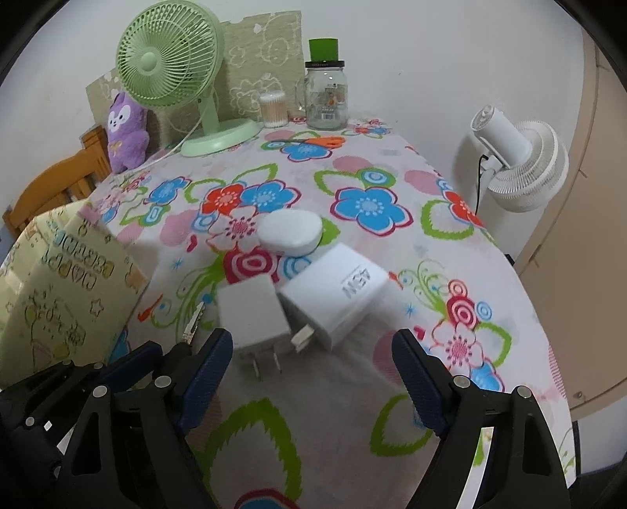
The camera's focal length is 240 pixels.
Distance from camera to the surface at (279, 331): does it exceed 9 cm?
Yes
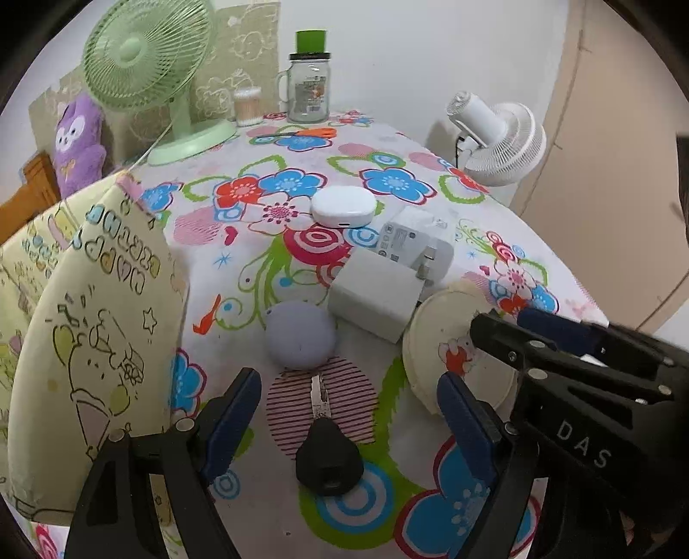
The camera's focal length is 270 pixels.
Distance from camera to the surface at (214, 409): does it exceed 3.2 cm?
Yes
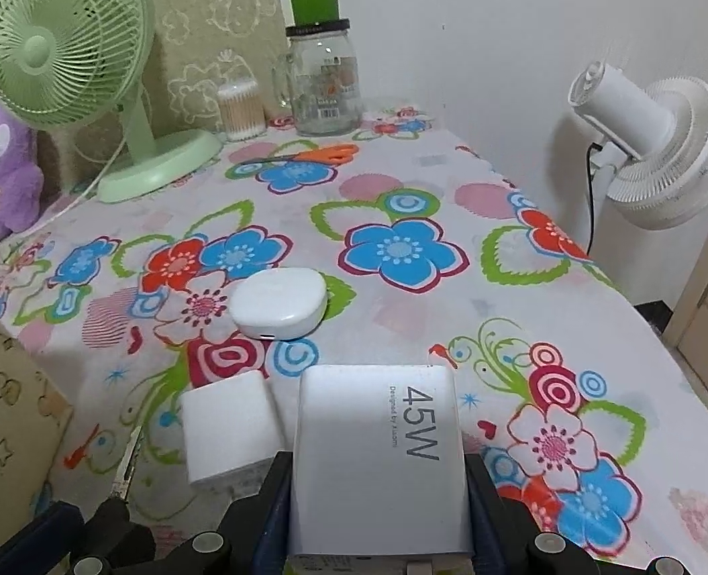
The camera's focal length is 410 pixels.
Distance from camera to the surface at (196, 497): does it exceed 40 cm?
No
